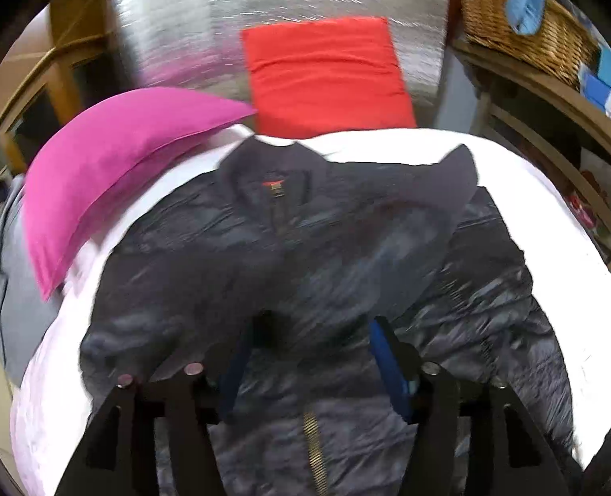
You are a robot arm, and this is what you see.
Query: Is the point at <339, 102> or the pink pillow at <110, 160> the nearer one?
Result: the pink pillow at <110, 160>
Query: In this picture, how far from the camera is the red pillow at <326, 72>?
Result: around 53.0 cm
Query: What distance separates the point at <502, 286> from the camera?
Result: around 16.8 cm
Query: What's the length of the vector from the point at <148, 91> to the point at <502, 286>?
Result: around 58.4 cm
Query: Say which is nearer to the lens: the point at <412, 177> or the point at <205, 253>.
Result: the point at <205, 253>
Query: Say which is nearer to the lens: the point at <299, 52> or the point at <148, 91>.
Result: the point at <148, 91>
